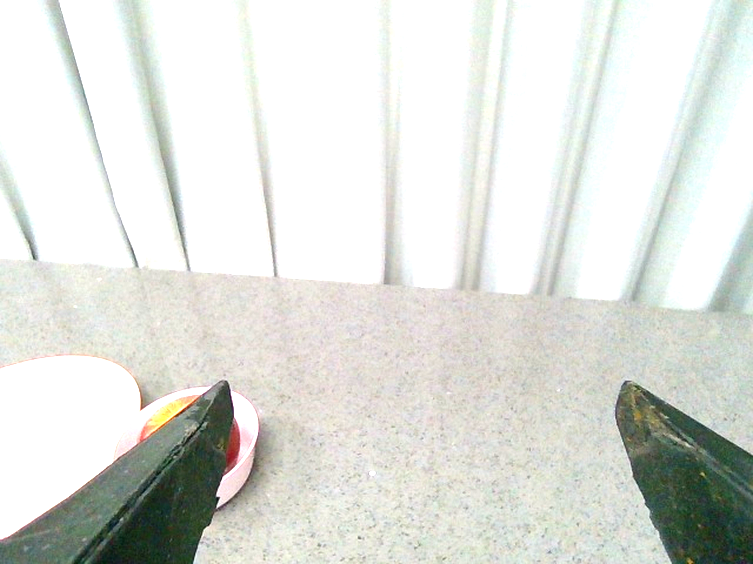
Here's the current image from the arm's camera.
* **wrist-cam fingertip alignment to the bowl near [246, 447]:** 5 in left, 10 in down
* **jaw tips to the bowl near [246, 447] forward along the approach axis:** 8 in
